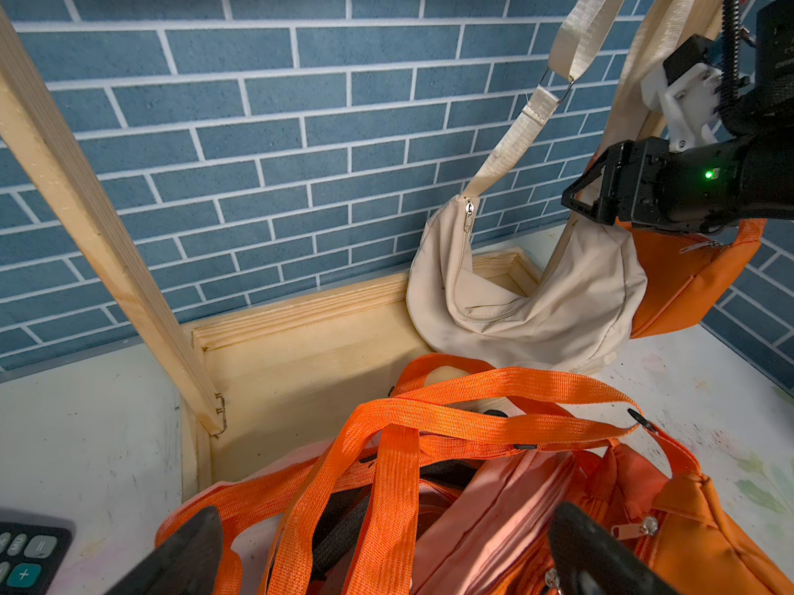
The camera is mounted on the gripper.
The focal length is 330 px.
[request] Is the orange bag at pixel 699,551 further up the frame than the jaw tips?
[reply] No.
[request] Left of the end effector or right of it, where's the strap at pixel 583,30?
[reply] Right.
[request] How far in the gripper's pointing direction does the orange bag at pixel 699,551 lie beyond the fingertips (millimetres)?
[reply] About 47 millimetres.
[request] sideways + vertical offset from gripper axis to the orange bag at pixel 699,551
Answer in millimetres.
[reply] Right: 173 millimetres; down: 101 millimetres.
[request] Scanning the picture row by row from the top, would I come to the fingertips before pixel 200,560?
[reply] Yes.
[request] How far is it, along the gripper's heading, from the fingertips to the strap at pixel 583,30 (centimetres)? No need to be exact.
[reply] About 28 centimetres.
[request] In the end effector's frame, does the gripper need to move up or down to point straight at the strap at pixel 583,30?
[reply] Up.
